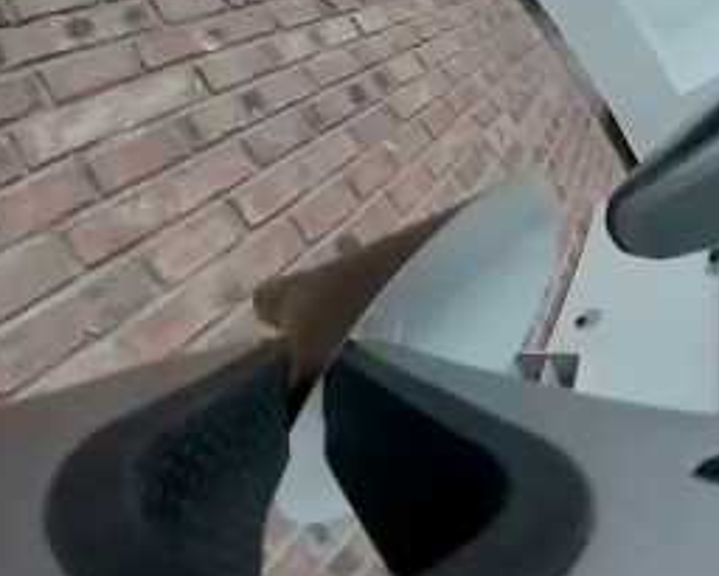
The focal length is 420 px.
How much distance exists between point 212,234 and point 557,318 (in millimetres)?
707

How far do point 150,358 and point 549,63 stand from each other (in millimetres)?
1484

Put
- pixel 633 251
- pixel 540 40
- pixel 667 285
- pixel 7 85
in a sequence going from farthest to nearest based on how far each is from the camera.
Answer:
pixel 540 40
pixel 667 285
pixel 7 85
pixel 633 251

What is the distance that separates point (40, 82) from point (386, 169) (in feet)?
1.626

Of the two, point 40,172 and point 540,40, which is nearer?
point 40,172

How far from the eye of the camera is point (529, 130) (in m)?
1.021

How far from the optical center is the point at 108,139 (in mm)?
383

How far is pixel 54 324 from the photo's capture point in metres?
0.345

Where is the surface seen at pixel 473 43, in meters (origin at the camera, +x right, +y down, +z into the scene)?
(0.309, -0.596, 0.944)

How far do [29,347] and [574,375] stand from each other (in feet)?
2.232

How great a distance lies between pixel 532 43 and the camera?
122.7cm

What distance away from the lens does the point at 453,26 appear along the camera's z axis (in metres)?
0.903

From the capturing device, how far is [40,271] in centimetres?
33.8

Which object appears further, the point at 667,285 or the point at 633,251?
the point at 667,285

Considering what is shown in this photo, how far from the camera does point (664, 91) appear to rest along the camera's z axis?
1.244 m

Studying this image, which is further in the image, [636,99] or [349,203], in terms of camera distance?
[636,99]

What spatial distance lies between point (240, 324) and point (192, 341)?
0.056 meters

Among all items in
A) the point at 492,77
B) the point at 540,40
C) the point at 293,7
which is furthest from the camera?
the point at 540,40

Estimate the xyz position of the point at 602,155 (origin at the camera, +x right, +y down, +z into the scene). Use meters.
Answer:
(0.868, -0.411, 1.373)

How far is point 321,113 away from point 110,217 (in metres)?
0.341

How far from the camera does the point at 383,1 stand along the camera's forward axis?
73.9 centimetres

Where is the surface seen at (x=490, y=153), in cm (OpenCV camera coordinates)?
(28.4, -27.3, 86.5)

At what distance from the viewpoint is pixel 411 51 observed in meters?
0.762
